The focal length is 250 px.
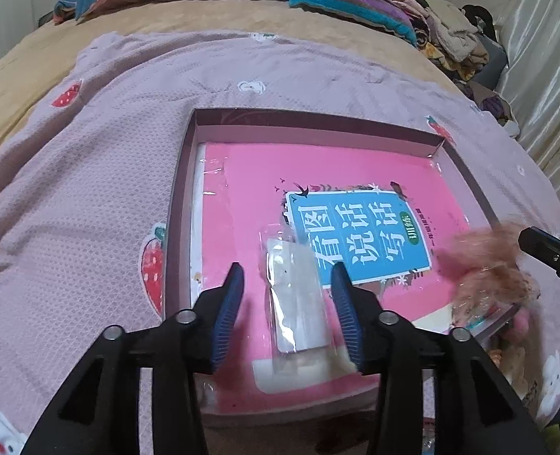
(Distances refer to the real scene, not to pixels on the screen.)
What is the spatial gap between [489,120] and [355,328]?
0.738 meters

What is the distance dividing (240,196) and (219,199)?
0.017m

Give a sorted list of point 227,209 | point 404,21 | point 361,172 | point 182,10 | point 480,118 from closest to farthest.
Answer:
point 227,209, point 361,172, point 480,118, point 182,10, point 404,21

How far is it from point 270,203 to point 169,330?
0.456 ft

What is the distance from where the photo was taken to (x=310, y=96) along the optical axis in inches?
11.25

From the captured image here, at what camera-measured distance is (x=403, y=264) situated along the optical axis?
189 mm

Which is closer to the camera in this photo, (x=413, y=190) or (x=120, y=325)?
(x=120, y=325)

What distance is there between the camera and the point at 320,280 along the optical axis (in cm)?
16.9

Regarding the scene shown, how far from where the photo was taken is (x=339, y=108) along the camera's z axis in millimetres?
285

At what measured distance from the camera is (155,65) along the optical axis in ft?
0.879

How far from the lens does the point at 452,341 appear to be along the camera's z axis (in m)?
0.062

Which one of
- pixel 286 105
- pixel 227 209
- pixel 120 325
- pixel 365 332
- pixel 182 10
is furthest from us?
pixel 182 10

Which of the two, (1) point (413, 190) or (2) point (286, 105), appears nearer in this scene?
(1) point (413, 190)

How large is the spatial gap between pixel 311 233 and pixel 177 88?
22.3cm

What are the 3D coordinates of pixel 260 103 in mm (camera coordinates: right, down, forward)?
(-23, -137, 255)

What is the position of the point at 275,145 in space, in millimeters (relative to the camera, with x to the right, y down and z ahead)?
(-4, -79, 233)

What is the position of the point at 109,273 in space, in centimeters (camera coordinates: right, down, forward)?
(-11.5, 3.3, 13.9)

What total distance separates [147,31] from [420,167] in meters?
0.635

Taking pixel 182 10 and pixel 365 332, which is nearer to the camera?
pixel 365 332

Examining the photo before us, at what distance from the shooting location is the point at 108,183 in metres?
0.166

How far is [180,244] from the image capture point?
148 millimetres

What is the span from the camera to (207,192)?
19.3cm

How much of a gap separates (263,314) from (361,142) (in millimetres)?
201
